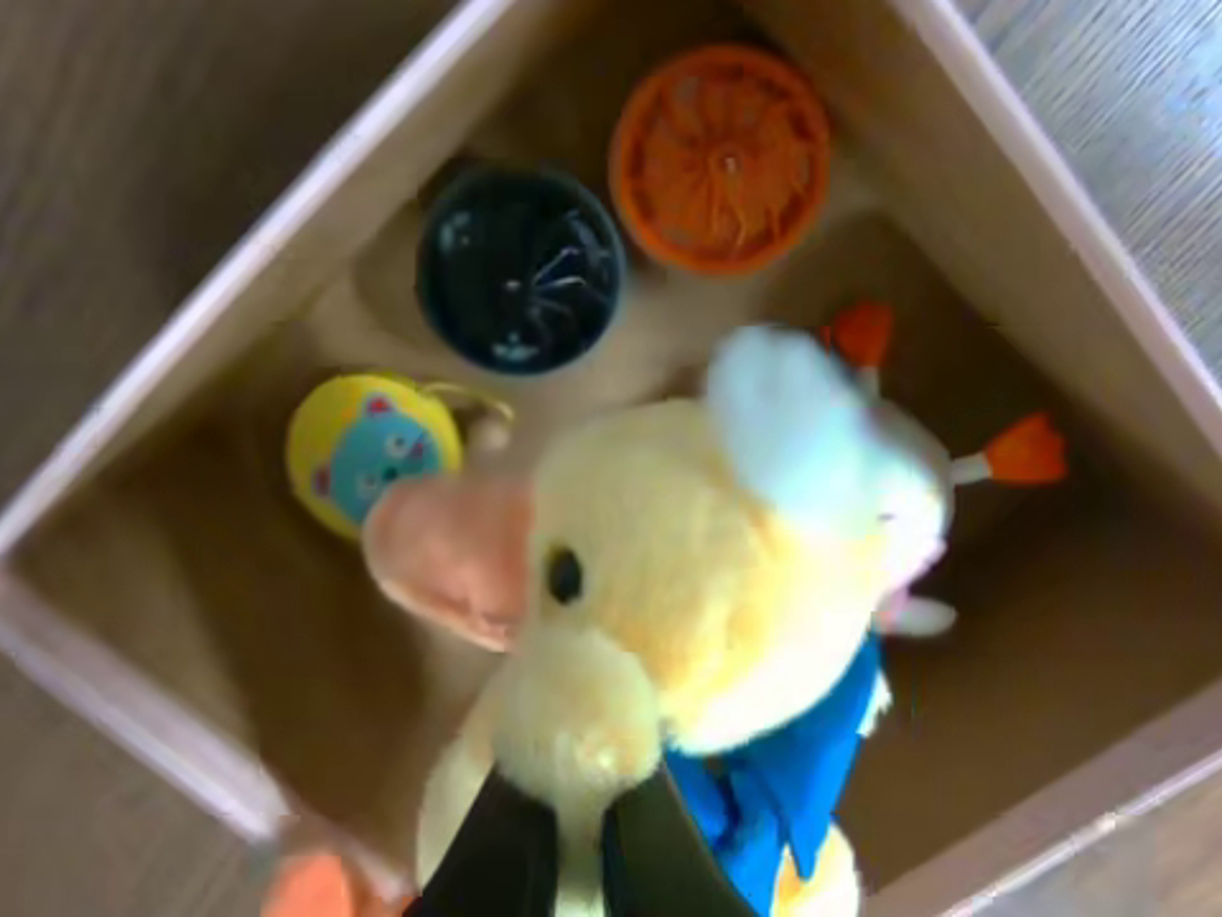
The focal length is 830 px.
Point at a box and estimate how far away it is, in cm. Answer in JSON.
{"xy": [1172, 625], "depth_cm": 17.6}
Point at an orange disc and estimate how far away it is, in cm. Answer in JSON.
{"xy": [719, 156], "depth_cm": 19.2}
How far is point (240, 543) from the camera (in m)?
0.217
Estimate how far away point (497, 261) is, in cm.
20.1
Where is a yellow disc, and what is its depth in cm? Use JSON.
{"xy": [372, 434], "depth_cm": 23.2}
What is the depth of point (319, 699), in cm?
20.1
